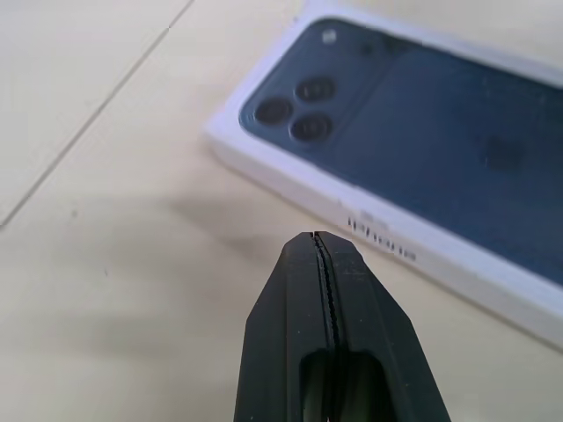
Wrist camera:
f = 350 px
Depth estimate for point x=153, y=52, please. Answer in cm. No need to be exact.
18
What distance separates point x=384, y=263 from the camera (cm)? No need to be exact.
12
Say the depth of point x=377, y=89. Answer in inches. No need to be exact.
5
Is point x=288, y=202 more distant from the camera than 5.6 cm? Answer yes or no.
Yes.
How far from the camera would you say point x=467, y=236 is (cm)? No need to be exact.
10
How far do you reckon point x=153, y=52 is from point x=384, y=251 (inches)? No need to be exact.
6
